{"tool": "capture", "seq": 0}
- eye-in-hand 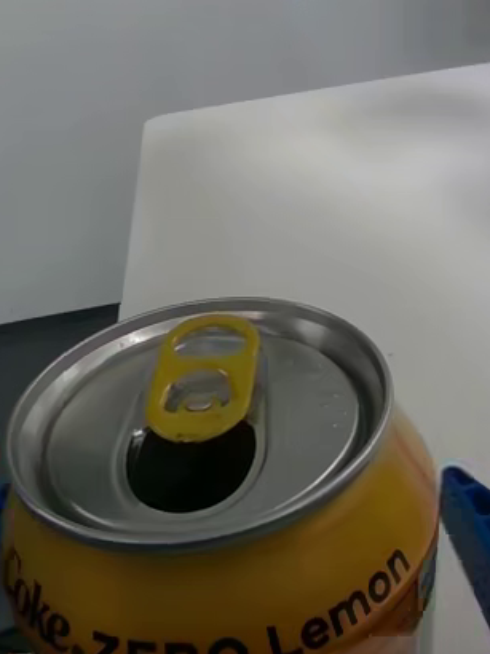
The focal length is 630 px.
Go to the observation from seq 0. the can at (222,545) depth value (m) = 0.070
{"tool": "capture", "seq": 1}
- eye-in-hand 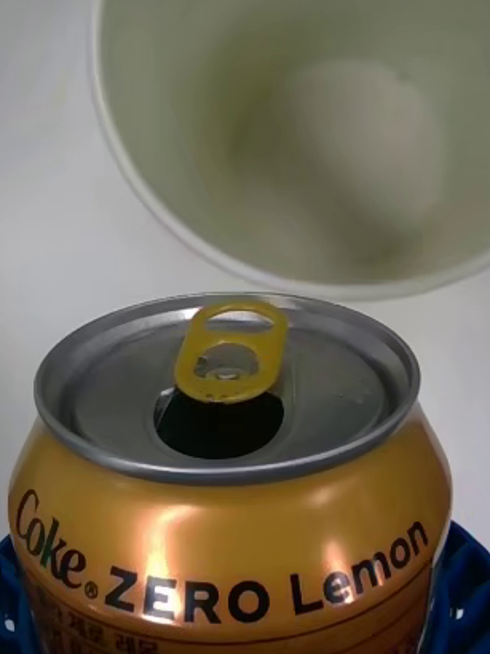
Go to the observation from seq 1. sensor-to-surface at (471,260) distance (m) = 0.230
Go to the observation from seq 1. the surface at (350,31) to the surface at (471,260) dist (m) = 0.254
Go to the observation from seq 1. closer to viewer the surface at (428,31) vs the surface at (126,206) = surface at (428,31)
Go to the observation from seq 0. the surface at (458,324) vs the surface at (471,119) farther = surface at (471,119)
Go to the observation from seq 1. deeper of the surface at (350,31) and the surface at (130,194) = surface at (130,194)
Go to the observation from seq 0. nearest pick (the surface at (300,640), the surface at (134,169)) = surface at (300,640)
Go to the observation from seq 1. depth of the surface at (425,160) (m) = 0.451
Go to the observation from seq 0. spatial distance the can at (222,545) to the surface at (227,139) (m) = 0.725
